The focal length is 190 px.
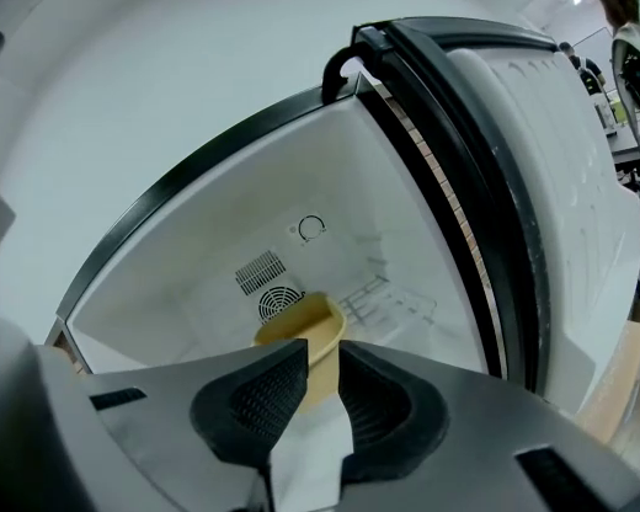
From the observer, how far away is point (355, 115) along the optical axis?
12.2 centimetres

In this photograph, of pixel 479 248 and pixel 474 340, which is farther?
pixel 474 340

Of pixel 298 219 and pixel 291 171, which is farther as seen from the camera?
pixel 298 219

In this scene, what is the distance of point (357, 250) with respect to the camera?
1.090 feet

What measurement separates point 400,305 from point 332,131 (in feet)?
0.706

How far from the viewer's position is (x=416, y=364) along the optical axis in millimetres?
70

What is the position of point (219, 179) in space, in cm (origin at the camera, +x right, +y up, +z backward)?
(-7.1, 5.4, -11.7)

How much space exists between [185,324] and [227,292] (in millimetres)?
107

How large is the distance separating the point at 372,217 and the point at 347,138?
93mm

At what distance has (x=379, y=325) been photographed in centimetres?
24.4

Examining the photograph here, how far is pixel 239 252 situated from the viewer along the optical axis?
32.4 centimetres

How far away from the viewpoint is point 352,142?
0.140 metres

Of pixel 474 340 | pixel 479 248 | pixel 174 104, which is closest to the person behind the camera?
pixel 479 248

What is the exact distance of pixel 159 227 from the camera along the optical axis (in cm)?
11.6

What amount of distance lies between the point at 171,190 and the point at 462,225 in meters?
0.222

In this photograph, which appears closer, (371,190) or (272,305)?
(371,190)

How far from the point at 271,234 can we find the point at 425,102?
11.51 inches

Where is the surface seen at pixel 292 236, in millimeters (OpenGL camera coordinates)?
(-50, 34, -331)

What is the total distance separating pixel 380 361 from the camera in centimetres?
7.6

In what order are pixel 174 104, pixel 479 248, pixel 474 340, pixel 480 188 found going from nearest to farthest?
pixel 480 188, pixel 479 248, pixel 474 340, pixel 174 104

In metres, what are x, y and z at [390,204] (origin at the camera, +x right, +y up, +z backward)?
(0.063, 0.046, -0.158)

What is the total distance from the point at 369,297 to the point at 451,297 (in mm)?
148

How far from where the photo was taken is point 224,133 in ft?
0.363
